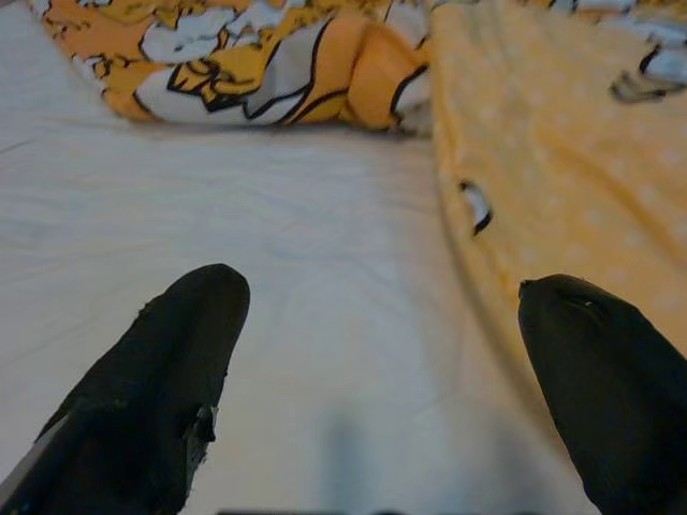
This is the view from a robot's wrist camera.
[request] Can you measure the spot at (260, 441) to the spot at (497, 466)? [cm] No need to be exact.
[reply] 12cm.
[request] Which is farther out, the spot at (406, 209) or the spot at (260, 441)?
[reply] The spot at (406, 209).
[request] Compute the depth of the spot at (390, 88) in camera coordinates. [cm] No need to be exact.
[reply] 37cm.
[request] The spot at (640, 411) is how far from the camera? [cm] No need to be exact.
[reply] 6cm.
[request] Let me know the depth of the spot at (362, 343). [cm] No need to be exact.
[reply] 27cm.
